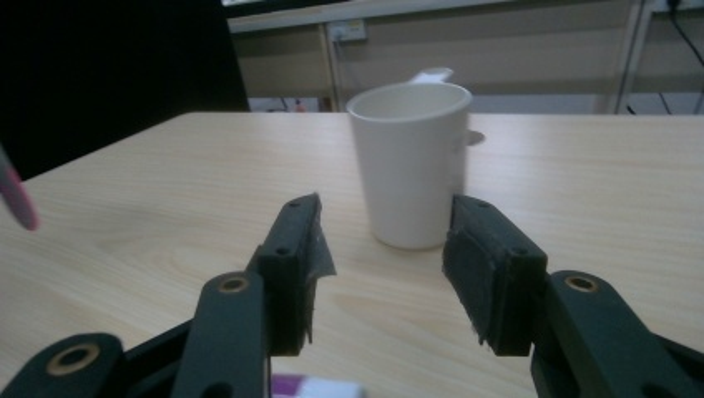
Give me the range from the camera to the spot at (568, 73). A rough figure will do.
about 135 centimeters
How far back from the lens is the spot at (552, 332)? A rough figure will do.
about 7 centimeters
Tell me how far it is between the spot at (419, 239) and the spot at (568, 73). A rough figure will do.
about 143 centimeters
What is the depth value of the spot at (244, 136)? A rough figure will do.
about 52 centimeters
